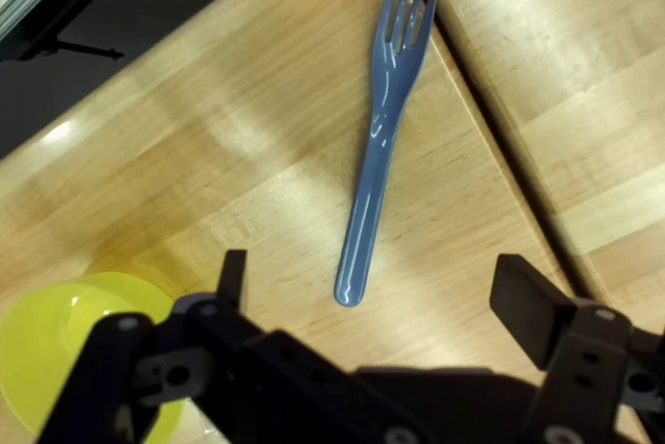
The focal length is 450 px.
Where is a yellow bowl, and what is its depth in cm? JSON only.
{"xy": [37, 351], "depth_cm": 29.3}
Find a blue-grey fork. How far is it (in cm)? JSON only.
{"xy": [378, 161], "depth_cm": 24.3}
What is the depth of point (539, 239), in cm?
24.6
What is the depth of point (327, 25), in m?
0.237
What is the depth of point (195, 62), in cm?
25.2
